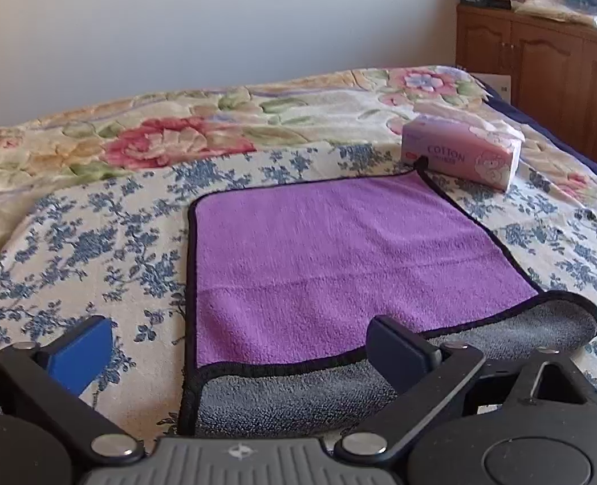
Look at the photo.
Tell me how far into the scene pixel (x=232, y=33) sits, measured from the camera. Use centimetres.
approx. 153.1cm

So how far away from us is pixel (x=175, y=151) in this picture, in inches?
approx. 26.3in

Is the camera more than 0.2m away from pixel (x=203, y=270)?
yep

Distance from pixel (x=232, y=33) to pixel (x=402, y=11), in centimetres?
approx. 76.5cm

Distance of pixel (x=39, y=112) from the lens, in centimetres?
approx. 146.5cm

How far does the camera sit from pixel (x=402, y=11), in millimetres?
approx. 1641mm

